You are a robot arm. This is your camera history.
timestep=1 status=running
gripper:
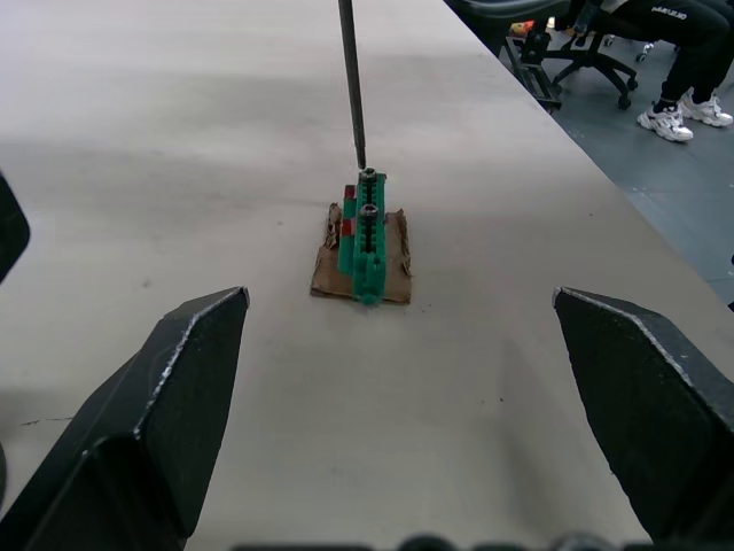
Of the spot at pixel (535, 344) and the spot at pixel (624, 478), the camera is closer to the spot at pixel (624, 478).
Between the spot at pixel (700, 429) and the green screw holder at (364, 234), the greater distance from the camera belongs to the green screw holder at (364, 234).
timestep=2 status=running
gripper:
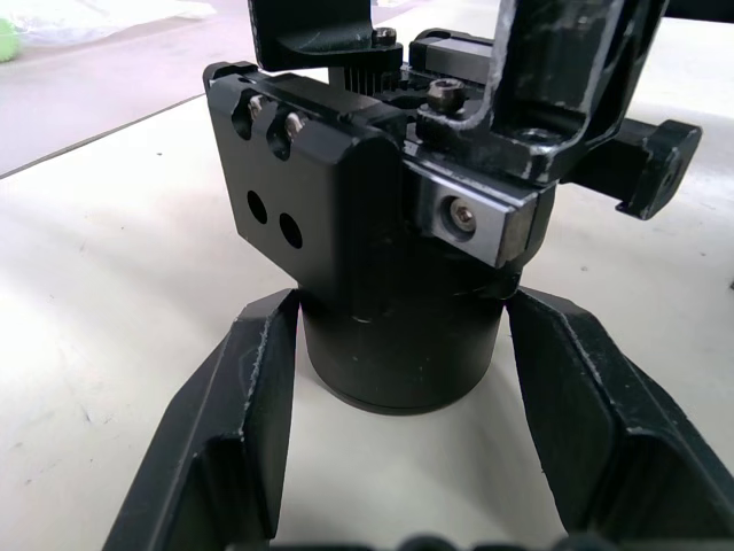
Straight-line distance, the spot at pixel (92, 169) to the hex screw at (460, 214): 18.7 centimeters.
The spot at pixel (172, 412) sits 6.1 centimeters from the camera.
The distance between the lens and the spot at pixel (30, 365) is 10.8 centimeters.
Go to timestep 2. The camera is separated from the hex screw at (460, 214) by 5.7 centimeters.
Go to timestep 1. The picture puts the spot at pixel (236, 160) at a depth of 18.1 centimeters.
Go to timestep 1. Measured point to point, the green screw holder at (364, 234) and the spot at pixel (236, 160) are 8.1 centimeters apart.
